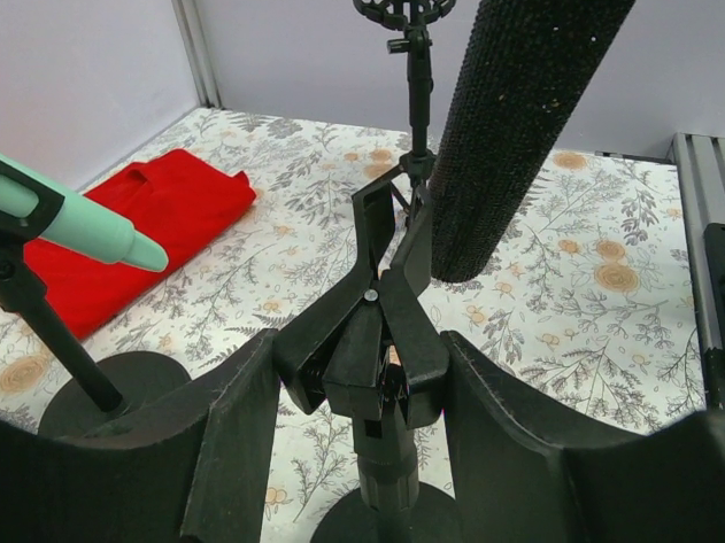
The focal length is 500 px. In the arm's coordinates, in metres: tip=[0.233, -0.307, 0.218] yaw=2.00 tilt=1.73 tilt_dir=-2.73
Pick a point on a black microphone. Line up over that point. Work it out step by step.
Black microphone: pixel (542, 35)
Going straight down, the gripper lands at: (363, 334)
Error right in the image ≈ 0.053 m
Error up in the image ≈ 0.039 m
Image right, in the arm's axes = (cos(yaw), sin(yaw)) = (cos(2.00), sin(2.00)) = (-0.416, 0.909)
Image up, in the arm's axes = (-sin(yaw), cos(yaw)) = (-0.909, -0.416)
Move = error right × image right + error up × image up = 0.053 × (-0.416, 0.909) + 0.039 × (-0.909, -0.416) = (-0.057, 0.032) m
Goal = tip + move = (0.233, -0.307) + (-0.057, 0.032) = (0.176, -0.275) m
Length of the move = √((-0.057)² + 0.032²) = 0.065 m
Lined up before the move (within 0.02 m)? 0.065 ≥ 0.02, so no
